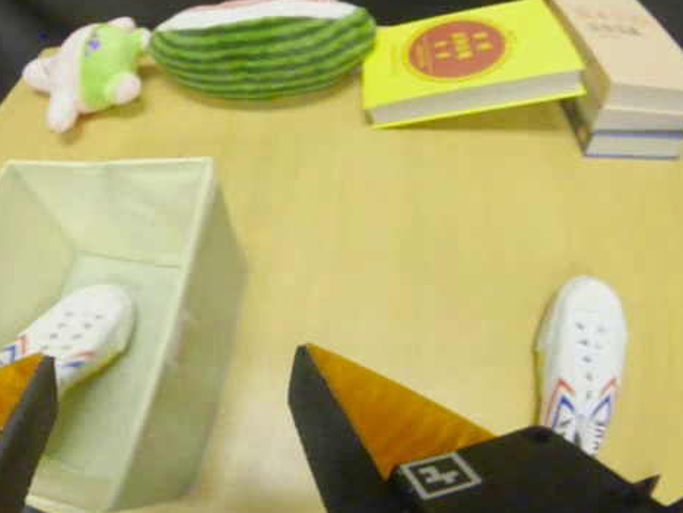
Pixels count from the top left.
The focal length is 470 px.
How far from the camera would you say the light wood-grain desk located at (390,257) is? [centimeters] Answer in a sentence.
The camera sees the light wood-grain desk located at (390,257) at a depth of 45.2cm.
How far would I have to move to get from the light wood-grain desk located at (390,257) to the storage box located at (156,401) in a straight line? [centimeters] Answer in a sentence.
Between the light wood-grain desk located at (390,257) and the storage box located at (156,401), the distance is 27.2cm.
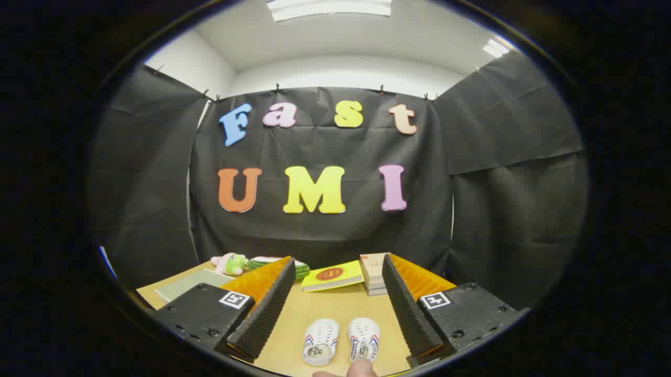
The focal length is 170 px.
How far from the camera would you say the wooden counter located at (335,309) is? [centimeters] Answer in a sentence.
The camera sees the wooden counter located at (335,309) at a depth of 46.3cm.
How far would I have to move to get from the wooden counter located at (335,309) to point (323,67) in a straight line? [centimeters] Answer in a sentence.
Between the wooden counter located at (335,309) and point (323,67), the distance is 175.8cm.
